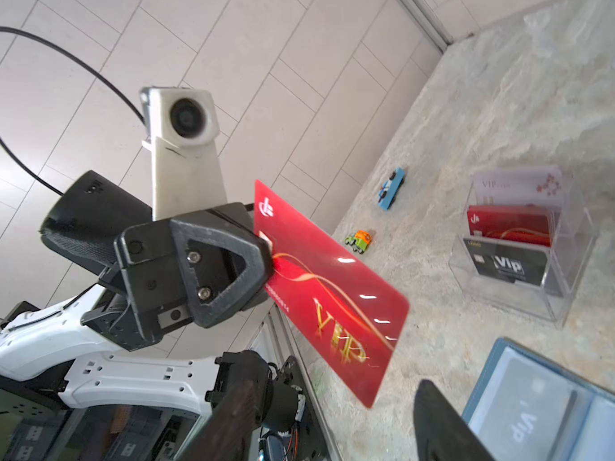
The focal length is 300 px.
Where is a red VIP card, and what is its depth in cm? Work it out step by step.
Position in the image: (348, 311)
Edges: (255, 203), (390, 358)
Apparent size = √((390 - 255)² + (358 - 203)²) = 206 px
Physical size ≈ 8.5 cm
Depth = focal length · physical size / apparent size = 300 · 8.5 / 206 = 12.4 cm
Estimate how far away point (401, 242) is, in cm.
50.5
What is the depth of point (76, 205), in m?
0.22
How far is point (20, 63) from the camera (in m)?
0.55
